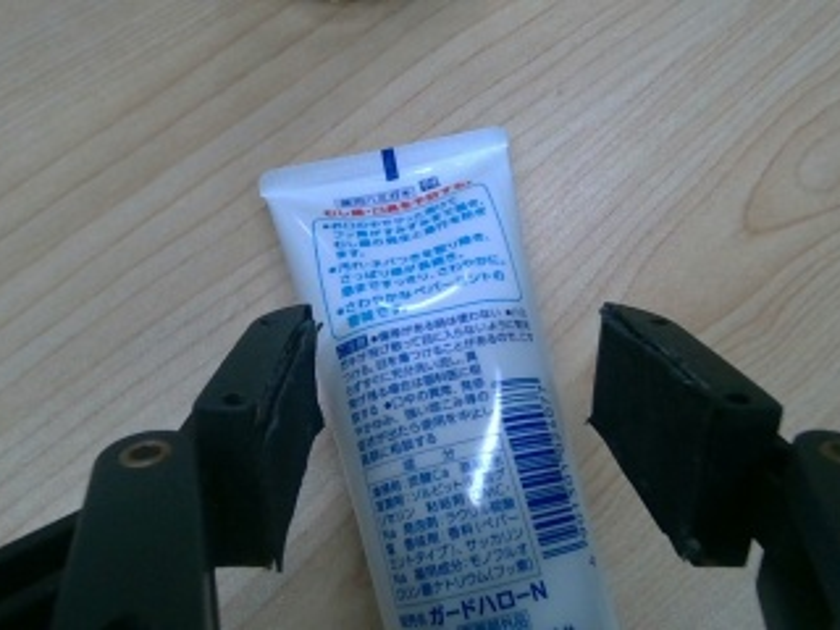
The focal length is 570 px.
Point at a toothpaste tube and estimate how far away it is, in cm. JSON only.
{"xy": [395, 216], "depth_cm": 13.0}
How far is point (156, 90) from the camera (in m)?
0.16
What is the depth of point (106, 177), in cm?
15.0
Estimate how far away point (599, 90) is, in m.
0.15
